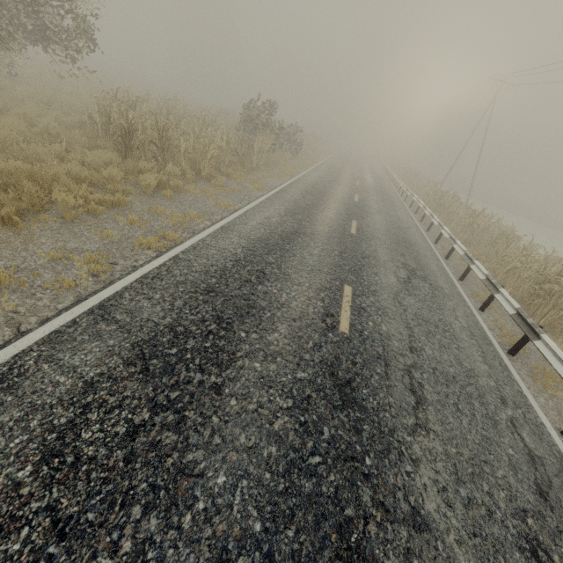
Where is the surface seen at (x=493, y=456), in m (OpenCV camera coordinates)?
(2.76, 2.28, 3.68)

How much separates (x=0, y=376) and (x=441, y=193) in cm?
2176

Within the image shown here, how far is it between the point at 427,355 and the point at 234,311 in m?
3.56

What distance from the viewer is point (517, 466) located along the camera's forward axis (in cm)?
367

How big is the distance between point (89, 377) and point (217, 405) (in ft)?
4.58

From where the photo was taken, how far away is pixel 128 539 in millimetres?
2049

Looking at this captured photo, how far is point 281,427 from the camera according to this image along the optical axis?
3105 millimetres

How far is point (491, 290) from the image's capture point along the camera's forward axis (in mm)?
7602

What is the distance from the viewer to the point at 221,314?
4.41m

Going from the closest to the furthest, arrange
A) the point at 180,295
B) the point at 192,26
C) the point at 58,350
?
the point at 58,350 < the point at 180,295 < the point at 192,26

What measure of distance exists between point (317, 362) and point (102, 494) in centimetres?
273

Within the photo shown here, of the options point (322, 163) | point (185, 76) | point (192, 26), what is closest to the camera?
point (322, 163)

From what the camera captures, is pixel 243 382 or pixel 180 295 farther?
pixel 180 295

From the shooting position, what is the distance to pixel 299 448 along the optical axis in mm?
2965

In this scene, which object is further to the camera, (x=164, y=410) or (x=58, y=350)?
(x=58, y=350)

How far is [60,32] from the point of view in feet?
35.1

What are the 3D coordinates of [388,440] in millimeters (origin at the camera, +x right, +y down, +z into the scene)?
(1278, 1898, 3365)

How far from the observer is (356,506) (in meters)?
2.66

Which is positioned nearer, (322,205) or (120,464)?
(120,464)

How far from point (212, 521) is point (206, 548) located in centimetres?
17

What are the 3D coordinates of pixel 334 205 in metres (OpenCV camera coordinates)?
(2.41, -3.45, 12.75)

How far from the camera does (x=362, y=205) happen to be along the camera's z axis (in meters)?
14.6

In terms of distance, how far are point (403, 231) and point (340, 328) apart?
931 cm
